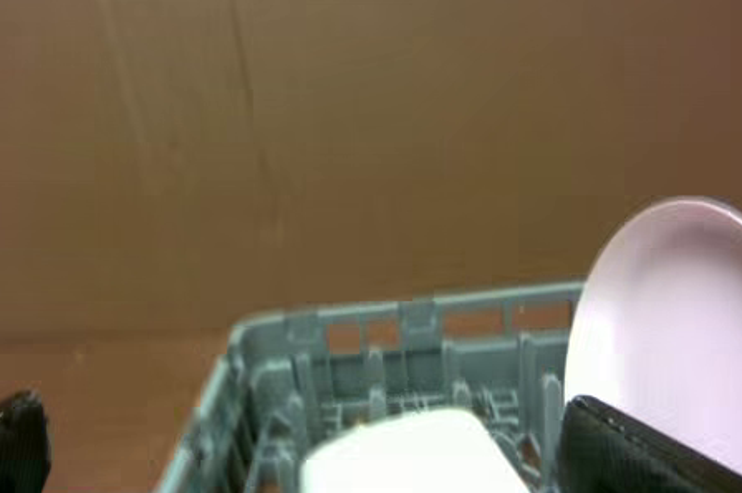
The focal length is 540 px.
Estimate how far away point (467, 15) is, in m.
0.550
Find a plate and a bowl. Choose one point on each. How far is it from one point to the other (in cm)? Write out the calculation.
Plate: at (688, 343), depth ≈ 27.8 cm
Bowl: at (414, 469), depth ≈ 23.7 cm
Difference in the image plane ≈ 15.9 cm
Depth difference = 27.8 − 23.7 = 4.1 cm
Straight-line distance = √(difference in the image plane² + depth difference²) = √(15.9² + 4.1²) = 16.4 cm
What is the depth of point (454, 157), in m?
0.592
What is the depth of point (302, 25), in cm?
57.4
